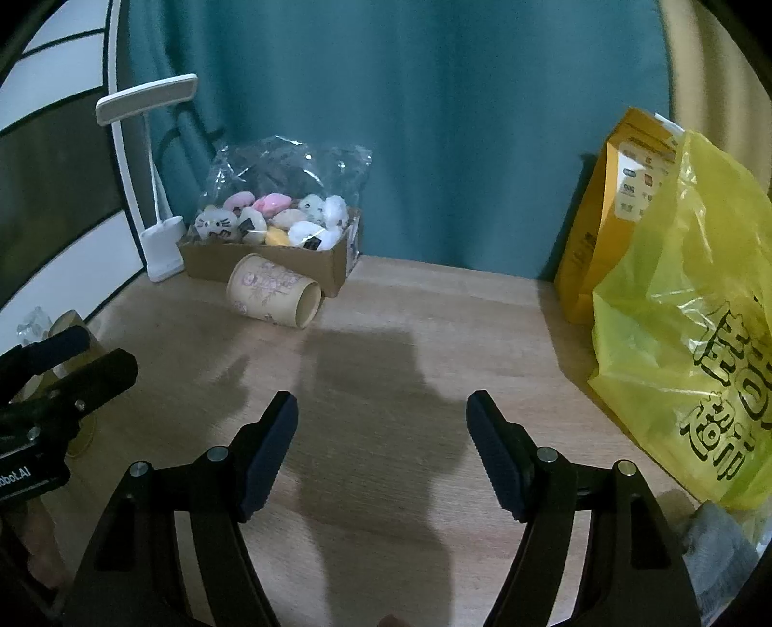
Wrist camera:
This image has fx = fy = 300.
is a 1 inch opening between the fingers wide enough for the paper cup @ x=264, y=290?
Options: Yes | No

No

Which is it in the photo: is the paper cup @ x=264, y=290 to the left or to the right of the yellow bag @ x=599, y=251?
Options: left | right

left

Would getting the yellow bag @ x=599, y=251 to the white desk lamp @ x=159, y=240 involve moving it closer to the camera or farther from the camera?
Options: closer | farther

farther

